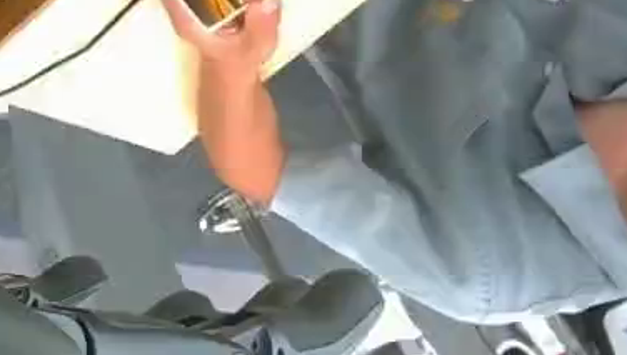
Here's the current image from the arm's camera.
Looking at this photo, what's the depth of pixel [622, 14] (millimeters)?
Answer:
919 millimeters.
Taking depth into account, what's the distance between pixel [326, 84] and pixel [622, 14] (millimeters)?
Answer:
357 millimeters.
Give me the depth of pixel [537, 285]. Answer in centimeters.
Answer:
83 centimeters.
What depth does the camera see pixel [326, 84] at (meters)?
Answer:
0.99 meters.
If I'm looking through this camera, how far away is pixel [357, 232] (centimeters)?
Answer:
81 centimeters.
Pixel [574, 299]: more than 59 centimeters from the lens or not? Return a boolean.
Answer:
True
